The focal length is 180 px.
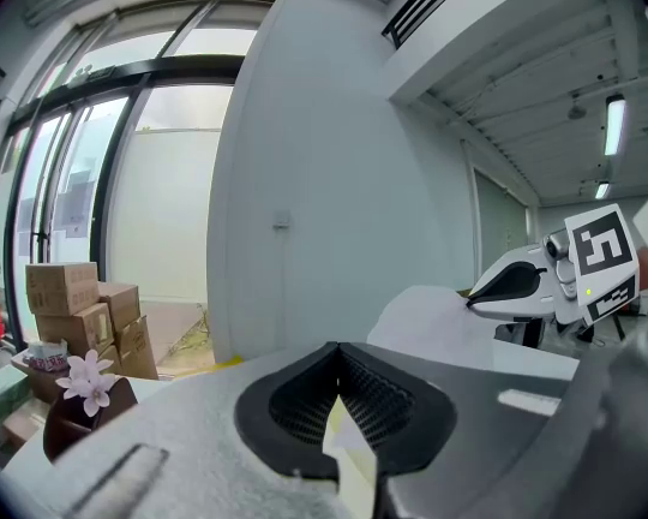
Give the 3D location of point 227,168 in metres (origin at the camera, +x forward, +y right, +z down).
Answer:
(0.814, -0.500, -0.462)

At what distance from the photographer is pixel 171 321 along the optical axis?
99.0cm

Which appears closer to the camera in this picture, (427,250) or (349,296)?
(349,296)

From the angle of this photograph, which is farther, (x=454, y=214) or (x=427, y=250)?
(x=454, y=214)

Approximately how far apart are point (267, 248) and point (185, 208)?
699 mm

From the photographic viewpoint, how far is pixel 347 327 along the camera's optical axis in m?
1.055

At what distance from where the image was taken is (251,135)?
85.3 centimetres

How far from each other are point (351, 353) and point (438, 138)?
207.2 cm

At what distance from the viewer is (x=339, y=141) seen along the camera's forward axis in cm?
102.1

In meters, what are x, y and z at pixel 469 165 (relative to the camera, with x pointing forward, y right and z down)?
(1.523, 1.615, -1.051)

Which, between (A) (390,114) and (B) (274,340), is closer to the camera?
(B) (274,340)

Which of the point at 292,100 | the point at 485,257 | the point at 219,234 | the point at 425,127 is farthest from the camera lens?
the point at 485,257

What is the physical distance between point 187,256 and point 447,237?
1984 millimetres

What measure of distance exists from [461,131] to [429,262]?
1.565 metres

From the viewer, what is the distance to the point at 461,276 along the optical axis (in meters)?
1.453

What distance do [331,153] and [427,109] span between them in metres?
1.193

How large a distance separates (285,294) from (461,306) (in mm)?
845

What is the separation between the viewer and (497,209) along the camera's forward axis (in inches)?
82.75

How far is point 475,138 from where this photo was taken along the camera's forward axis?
1481mm

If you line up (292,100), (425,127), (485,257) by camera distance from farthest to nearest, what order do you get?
(485,257) → (425,127) → (292,100)

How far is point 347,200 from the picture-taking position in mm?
1045

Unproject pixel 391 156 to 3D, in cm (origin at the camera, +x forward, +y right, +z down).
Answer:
(115.9, 48.9, -75.1)

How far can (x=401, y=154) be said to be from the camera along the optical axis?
119.0 centimetres
